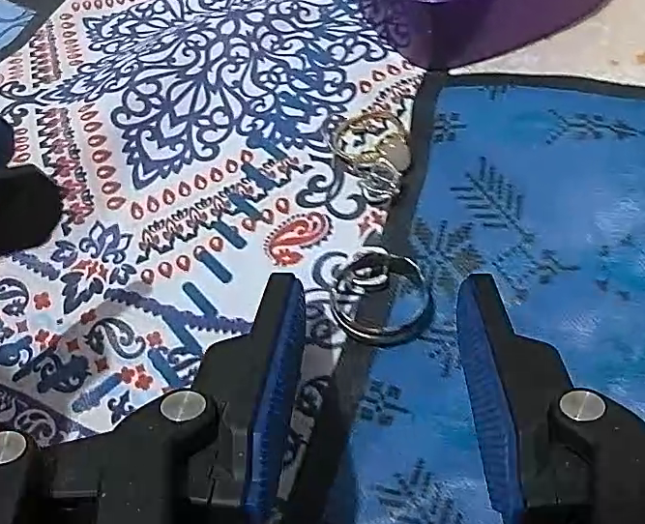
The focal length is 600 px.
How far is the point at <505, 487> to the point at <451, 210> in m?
About 0.080 m, straight-line.
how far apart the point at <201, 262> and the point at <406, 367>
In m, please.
Roughly 0.060 m.
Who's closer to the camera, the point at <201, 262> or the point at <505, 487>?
The point at <505, 487>, I think.
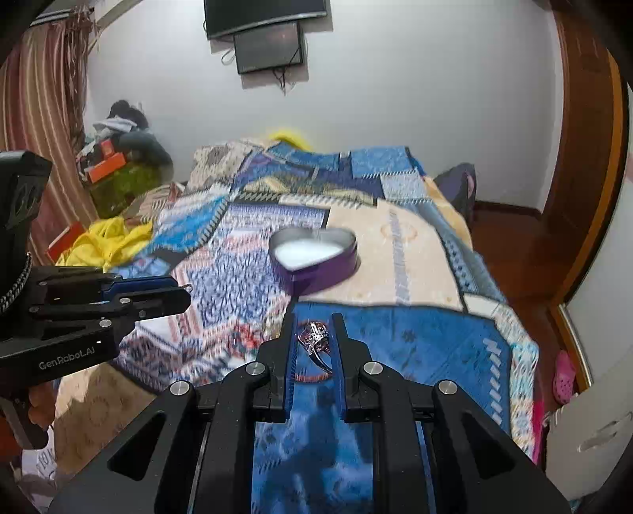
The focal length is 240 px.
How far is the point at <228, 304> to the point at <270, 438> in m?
About 0.147 m, straight-line.
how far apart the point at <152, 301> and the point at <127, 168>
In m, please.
Roughly 1.716 m.
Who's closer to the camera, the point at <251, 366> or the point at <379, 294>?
The point at <251, 366>, I think.
